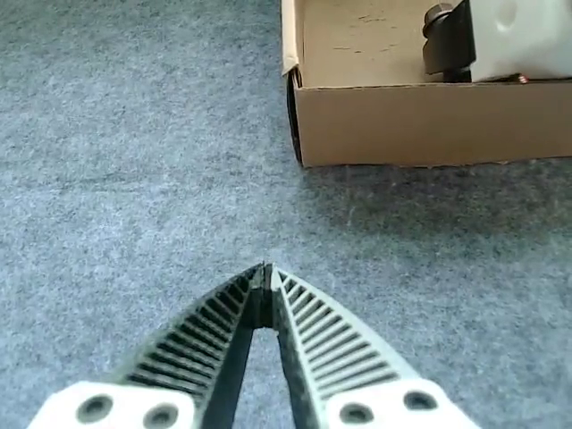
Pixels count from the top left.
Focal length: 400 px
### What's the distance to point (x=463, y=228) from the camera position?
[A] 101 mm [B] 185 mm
B

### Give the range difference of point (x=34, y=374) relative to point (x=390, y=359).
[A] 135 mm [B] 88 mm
B

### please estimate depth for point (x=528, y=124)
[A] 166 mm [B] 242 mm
A

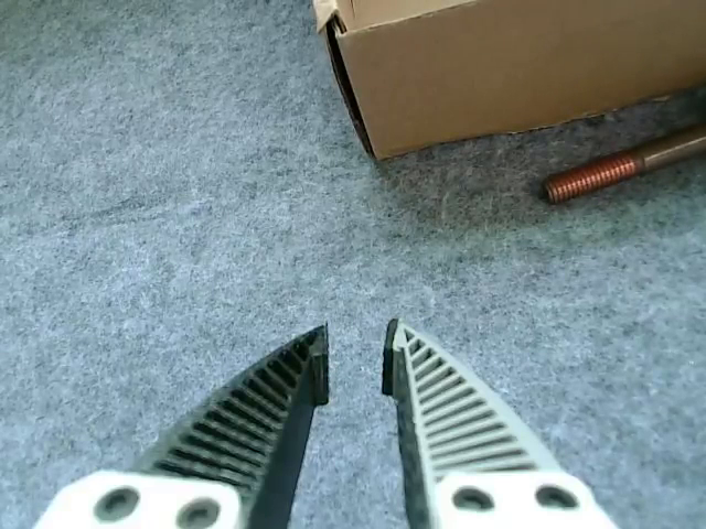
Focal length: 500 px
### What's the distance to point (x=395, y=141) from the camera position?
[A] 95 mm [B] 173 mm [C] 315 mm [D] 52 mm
B

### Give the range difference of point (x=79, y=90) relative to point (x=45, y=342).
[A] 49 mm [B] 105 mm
A

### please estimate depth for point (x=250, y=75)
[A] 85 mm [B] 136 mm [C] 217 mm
C

